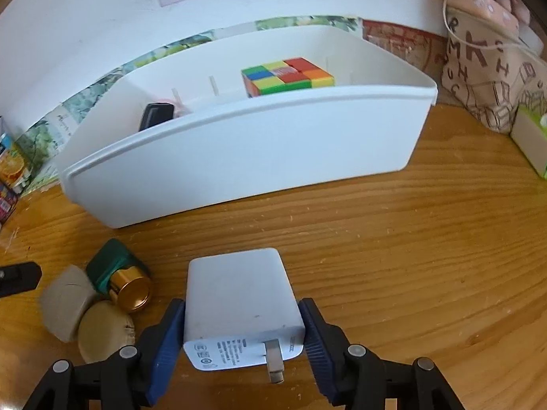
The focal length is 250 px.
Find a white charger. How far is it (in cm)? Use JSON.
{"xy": [242, 318], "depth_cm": 9.9}
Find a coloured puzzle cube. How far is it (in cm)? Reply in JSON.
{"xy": [295, 73], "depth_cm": 13.9}
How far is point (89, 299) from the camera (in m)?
0.152
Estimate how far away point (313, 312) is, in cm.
10.0
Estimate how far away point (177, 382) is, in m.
0.132
